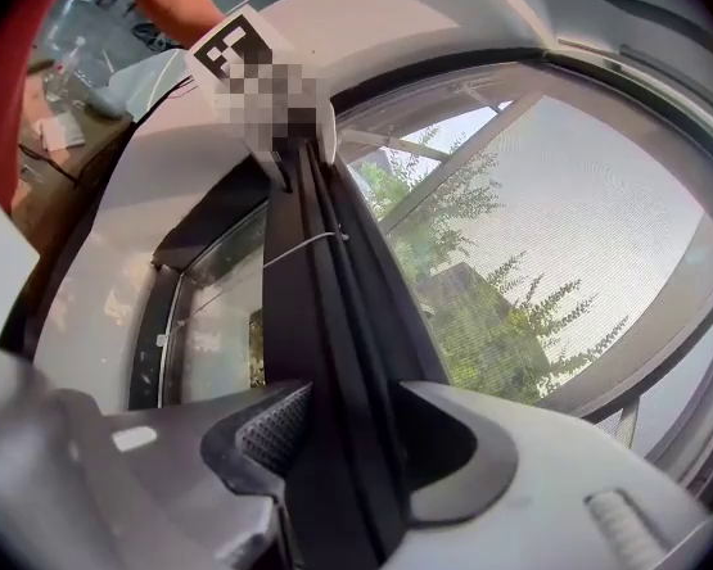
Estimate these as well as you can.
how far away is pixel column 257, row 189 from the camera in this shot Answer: 454 mm
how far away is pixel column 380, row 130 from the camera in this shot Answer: 400 mm
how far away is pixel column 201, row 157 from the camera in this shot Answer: 326 mm
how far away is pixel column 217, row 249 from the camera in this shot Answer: 558 mm
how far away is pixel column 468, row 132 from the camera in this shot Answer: 426 mm
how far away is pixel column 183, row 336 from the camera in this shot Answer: 563 mm
